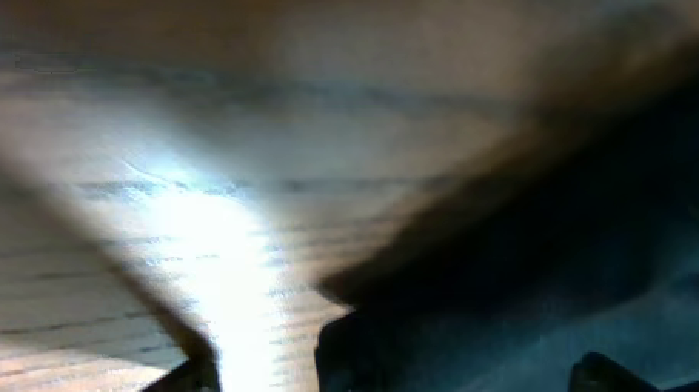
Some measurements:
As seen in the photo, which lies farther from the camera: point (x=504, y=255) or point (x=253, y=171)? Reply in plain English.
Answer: The more distant is point (x=504, y=255).
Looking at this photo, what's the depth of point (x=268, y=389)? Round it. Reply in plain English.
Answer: I'd say 11 cm.
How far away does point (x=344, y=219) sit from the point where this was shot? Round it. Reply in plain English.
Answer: Roughly 8 cm from the viewpoint.
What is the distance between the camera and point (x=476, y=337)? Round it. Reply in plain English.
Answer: I'd say 9 cm.
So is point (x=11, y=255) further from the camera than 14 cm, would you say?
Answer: no
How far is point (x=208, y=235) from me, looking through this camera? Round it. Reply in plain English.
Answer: 7 cm, roughly.
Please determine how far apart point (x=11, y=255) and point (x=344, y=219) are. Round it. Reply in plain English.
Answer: That's roughly 4 cm.
